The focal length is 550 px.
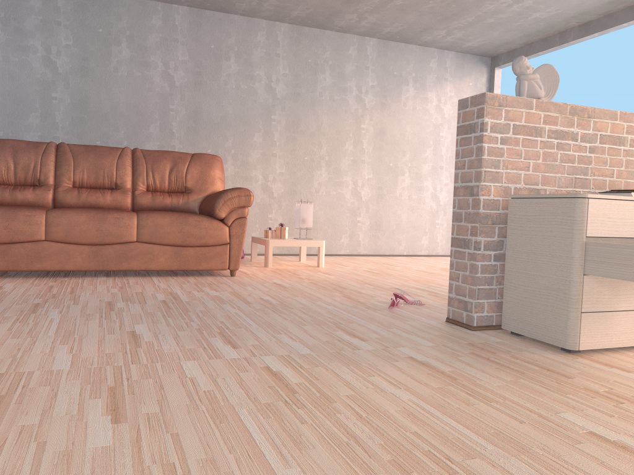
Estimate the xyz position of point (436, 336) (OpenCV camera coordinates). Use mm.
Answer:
(503, 417, 2305)

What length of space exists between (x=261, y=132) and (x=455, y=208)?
3564 mm

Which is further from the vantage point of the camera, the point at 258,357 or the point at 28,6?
the point at 28,6

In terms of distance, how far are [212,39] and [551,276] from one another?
14.6 feet

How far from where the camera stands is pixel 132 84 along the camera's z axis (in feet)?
17.4

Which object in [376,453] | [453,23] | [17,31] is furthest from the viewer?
[453,23]

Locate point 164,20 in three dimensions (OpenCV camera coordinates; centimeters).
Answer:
(-149, -212, 536)

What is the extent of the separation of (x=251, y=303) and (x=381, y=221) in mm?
3666

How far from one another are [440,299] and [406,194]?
3288mm

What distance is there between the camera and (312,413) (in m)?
1.38

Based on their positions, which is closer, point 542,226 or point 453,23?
point 542,226

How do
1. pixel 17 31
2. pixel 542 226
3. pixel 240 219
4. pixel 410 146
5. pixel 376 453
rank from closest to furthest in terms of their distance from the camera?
pixel 376 453
pixel 542 226
pixel 240 219
pixel 17 31
pixel 410 146

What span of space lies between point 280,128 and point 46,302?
142 inches

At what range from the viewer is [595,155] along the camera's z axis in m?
2.66

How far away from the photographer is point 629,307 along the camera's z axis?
7.10 feet

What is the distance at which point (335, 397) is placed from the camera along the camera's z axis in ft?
4.95

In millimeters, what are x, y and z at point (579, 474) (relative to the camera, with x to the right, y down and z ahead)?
(530, 479, 1108)

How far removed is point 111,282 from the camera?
347 cm

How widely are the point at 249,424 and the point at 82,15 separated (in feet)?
16.3

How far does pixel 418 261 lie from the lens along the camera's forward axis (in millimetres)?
5918

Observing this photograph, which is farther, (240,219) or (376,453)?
(240,219)

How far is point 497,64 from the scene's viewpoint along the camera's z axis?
6.67m

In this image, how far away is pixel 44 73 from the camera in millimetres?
5013
